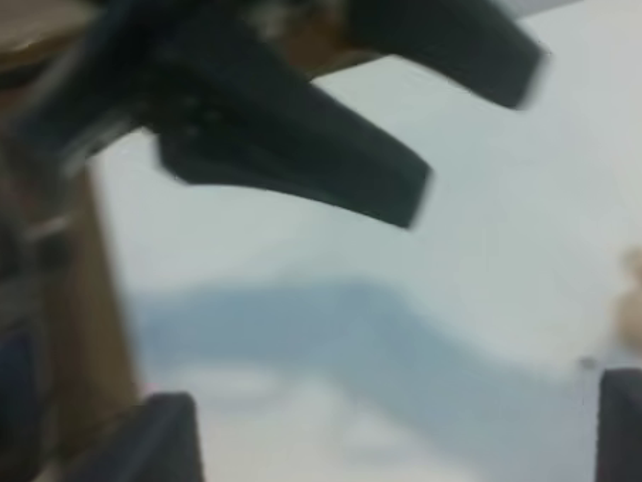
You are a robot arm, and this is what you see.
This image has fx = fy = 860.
Measured in 3D, the distance from pixel x=260, y=132 to pixel x=516, y=352 is 33 centimeters.
Between pixel x=260, y=132 and pixel x=172, y=362, the more distant from the lens is pixel x=172, y=362.
The distance between the lens and pixel x=516, y=352 is 53 centimeters.
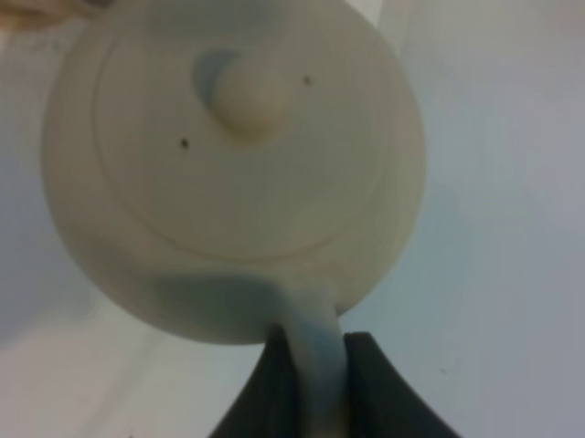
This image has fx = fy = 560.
Measured in 3D, the distance from pixel x=47, y=81 to pixel x=66, y=374 is 12 centimeters.
Between pixel x=197, y=362 and pixel x=47, y=81, the more distant from the lens is pixel x=197, y=362.
The distance between the lens and pixel x=29, y=40 is 18 centimeters.
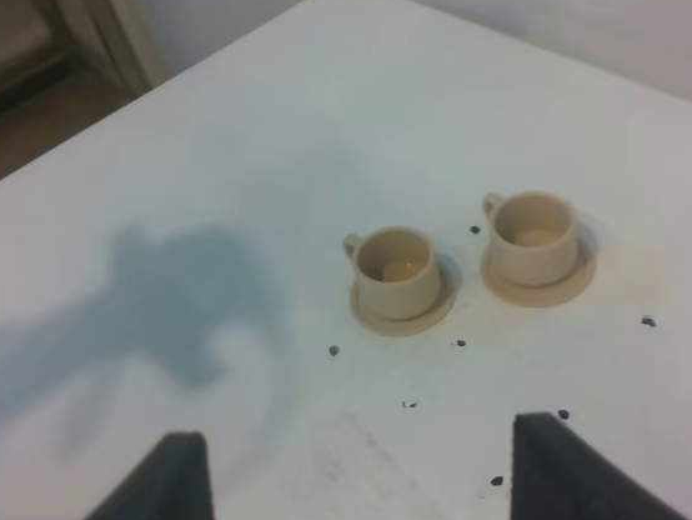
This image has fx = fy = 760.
Measured in 3D, the distance from pixel x=416, y=96 to pixel x=512, y=405 is 32 centimeters.
Between pixel x=211, y=290 and pixel x=416, y=96, the more distant from the lens is pixel x=416, y=96.
The distance between the lens and pixel x=317, y=239 is 58 centimeters.
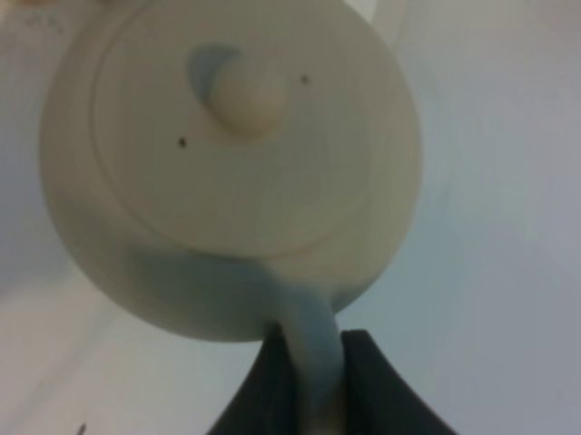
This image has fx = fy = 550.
Measured in 3D, the distance from pixel x=55, y=277 to pixel x=551, y=173 is 32 centimeters.
Between pixel x=55, y=277 and pixel x=459, y=359, the more distant from the lens is pixel x=459, y=359.
The distance between the lens and pixel x=284, y=368 is 10 centimeters.
